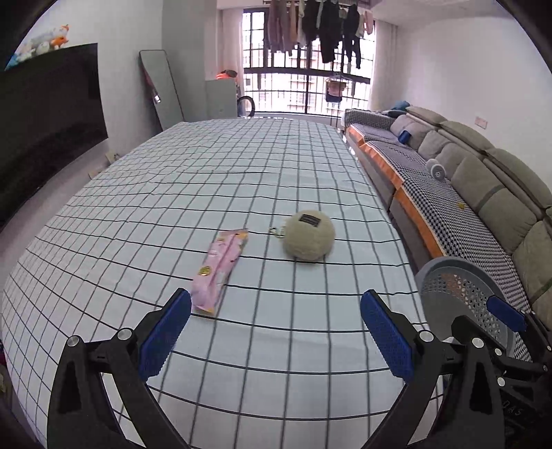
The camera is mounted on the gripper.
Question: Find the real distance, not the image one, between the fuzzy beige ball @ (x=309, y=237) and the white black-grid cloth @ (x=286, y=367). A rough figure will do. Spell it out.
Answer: Six inches.

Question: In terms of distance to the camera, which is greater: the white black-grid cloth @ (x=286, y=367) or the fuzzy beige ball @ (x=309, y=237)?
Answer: The fuzzy beige ball.

